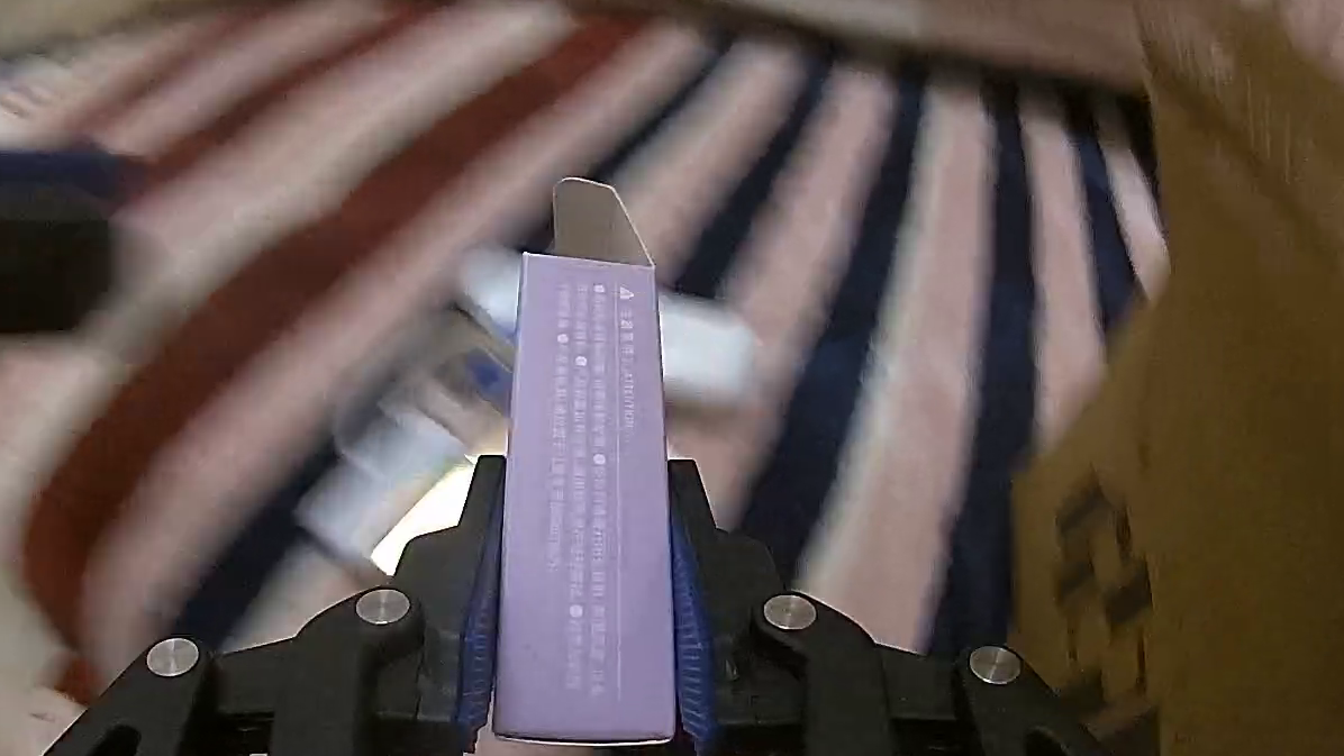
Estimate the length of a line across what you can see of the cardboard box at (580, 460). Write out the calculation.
Real size ≈ 2.4 cm
Opposite edges: (507, 457), (666, 465)
Apparent size = √((666 - 507)² + (465 - 457)²) = 159 px
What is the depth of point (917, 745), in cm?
6.2
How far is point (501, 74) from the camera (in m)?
0.418
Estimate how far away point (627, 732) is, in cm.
7.9
